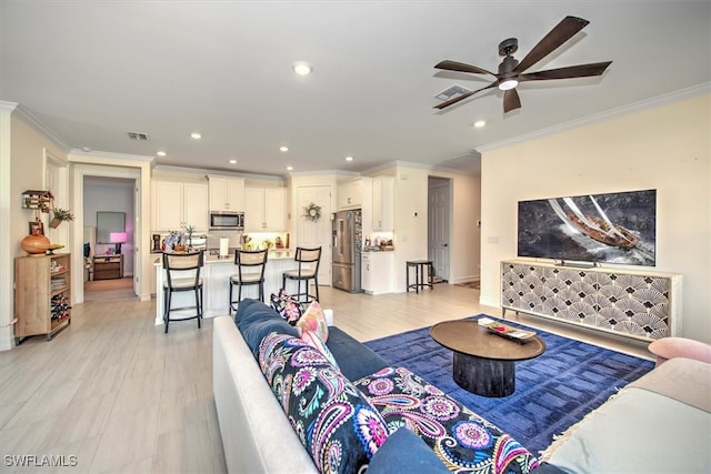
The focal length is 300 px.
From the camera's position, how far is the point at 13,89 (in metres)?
3.00

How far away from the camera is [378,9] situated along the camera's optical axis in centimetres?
198

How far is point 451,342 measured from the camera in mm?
2404

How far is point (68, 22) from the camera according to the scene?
2090 mm

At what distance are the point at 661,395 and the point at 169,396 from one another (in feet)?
10.6

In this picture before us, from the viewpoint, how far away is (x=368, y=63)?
2613 mm

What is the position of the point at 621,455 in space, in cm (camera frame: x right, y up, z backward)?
(106, -87, -119)

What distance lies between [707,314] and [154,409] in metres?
5.26

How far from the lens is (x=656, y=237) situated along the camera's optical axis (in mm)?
3361

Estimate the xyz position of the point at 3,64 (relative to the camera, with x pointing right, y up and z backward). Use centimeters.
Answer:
(-305, 150, -259)

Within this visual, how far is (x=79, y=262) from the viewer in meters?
5.51

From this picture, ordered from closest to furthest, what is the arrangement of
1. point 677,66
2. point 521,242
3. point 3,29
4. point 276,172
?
point 3,29 → point 677,66 → point 521,242 → point 276,172

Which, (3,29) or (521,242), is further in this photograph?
(521,242)

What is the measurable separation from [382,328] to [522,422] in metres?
2.12

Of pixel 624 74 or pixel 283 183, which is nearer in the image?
pixel 624 74

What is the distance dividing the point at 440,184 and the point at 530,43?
18.2 ft

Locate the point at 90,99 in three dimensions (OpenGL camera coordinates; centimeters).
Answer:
(-291, 151, -327)

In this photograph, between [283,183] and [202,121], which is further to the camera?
[283,183]

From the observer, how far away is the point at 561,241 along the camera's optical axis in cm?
407

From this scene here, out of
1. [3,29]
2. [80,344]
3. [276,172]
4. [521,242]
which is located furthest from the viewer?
[276,172]

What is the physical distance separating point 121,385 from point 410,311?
371cm

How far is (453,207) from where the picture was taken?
7.47m

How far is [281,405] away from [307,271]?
3.91 metres
